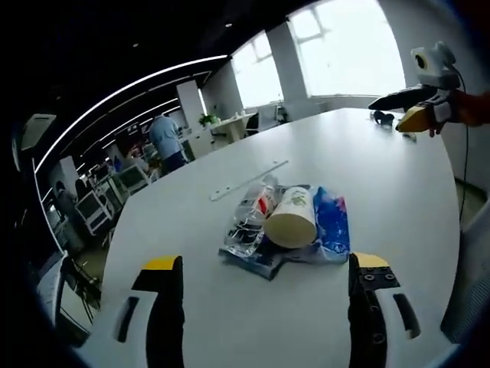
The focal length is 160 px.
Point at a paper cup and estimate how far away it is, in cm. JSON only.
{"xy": [289, 226], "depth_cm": 20.8}
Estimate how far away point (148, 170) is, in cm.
185.7
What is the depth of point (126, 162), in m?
1.625
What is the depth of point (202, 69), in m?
3.863
